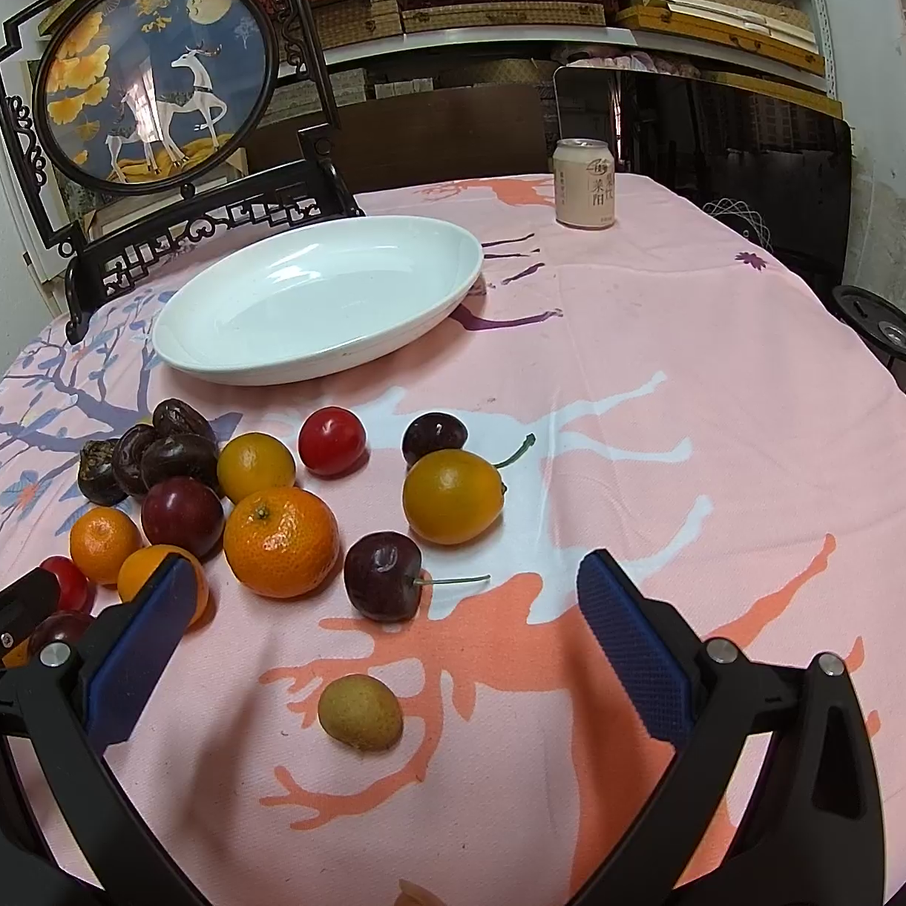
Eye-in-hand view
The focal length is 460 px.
Input: So which is further, the white oval plate at x=324, y=297 or the small yellow-green round fruit at x=453, y=496?
Output: The white oval plate.
Input: Hey, how wide's the small yellow-green round fruit at x=453, y=496?
Output: 0.037m.
